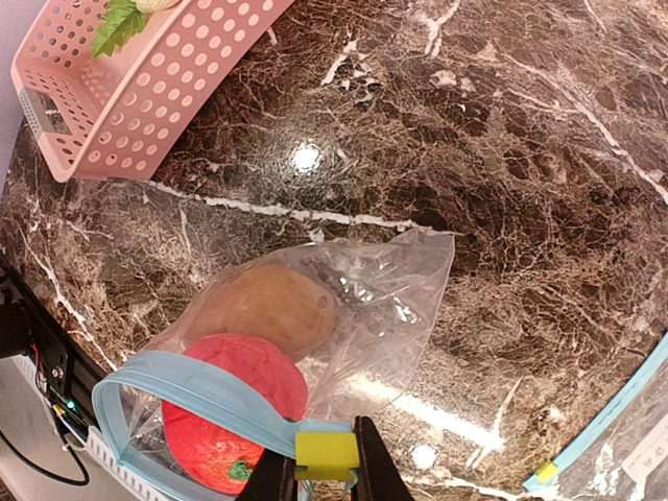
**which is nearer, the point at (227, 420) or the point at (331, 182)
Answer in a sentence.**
Looking at the point at (227, 420) and the point at (331, 182), the camera sits closer to the point at (227, 420).

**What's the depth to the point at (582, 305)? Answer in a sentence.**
The point at (582, 305) has a depth from the camera of 17.6 centimeters.

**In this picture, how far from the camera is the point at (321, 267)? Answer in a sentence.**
The distance between the camera and the point at (321, 267) comes out to 22.1 centimeters.

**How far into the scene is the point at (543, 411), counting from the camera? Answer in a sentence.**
The depth at the point at (543, 411) is 18.2 centimeters.

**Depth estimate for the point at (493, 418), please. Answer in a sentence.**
The point at (493, 418) appears at a camera distance of 19.2 centimeters.

